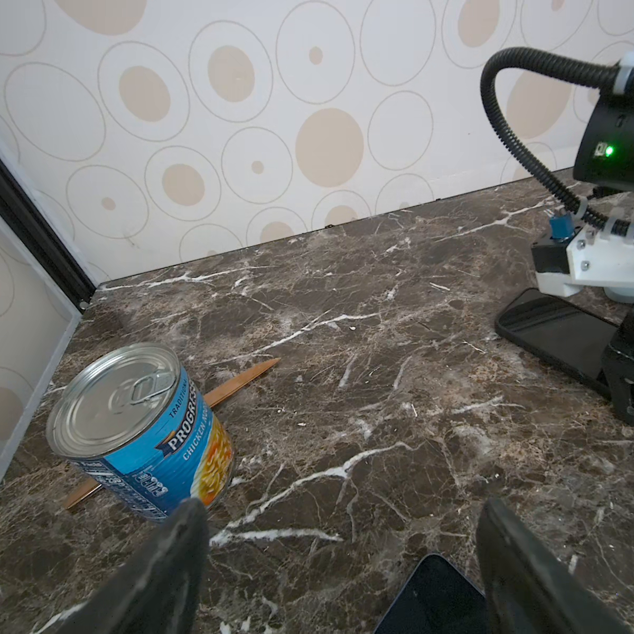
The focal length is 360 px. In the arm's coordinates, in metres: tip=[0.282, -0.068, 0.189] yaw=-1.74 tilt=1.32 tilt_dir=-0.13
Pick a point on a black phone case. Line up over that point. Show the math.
Black phone case: at (547, 329)
Spot straight below the gripper: below the image
Offset right in the image ≈ 0.186 m
Offset up in the image ≈ 0.219 m
Image right, in the arm's axes = (cos(yaw), sin(yaw)) = (cos(-1.74), sin(-1.74)) = (-0.168, -0.986)
Image up, in the arm's axes = (-sin(yaw), cos(yaw)) = (0.986, -0.168)
Move = offset right × image right + offset up × image up = 0.186 × (-0.168, -0.986) + 0.219 × (0.986, -0.168) = (0.185, -0.220) m
Goal = tip + move = (0.282, -0.068) + (0.185, -0.220) = (0.467, -0.288) m
Length of the move = √(0.185² + (-0.220)²) = 0.287 m
Lined up before the move (within 0.02 m)? 0.287 ≥ 0.02, so no
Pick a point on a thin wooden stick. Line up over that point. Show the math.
Thin wooden stick: at (244, 378)
Spot straight below the gripper: below the image
Offset right in the image ≈ -0.125 m
Offset up in the image ≈ 0.204 m
Image right, in the arm's axes = (cos(yaw), sin(yaw)) = (cos(-1.74), sin(-1.74)) = (-0.168, -0.986)
Image up, in the arm's axes = (-sin(yaw), cos(yaw)) = (0.986, -0.168)
Move = offset right × image right + offset up × image up = -0.125 × (-0.168, -0.986) + 0.204 × (0.986, -0.168) = (0.222, 0.089) m
Goal = tip + move = (0.282, -0.068) + (0.222, 0.089) = (0.504, 0.021) m
Length of the move = √(0.222² + 0.089²) = 0.239 m
Lined up before the move (within 0.02 m)? 0.239 ≥ 0.02, so no
